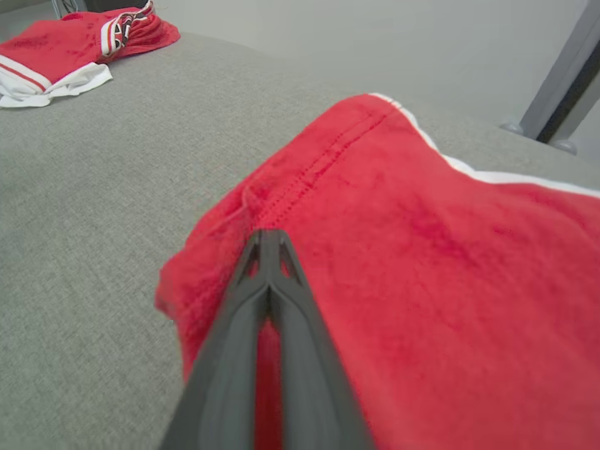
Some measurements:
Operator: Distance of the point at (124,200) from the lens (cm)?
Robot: 17.6 centimetres
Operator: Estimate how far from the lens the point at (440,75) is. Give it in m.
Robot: 0.522 metres
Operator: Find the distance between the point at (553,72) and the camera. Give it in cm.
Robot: 43.8 centimetres
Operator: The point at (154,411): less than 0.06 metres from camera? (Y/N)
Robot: N
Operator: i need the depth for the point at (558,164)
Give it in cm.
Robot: 23.6 centimetres
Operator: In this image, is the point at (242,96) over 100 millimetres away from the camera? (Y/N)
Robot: Y
